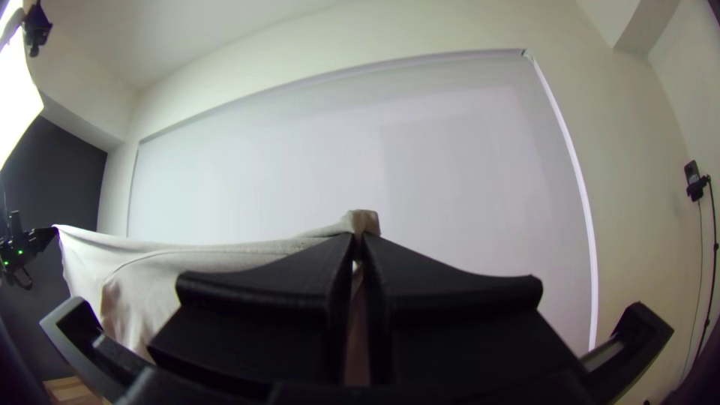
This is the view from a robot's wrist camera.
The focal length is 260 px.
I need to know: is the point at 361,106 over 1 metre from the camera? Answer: no
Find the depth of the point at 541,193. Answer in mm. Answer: 522 millimetres
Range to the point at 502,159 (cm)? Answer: 56.4 centimetres
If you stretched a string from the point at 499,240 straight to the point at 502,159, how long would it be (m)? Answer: 0.197 metres
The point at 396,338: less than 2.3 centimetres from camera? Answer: no
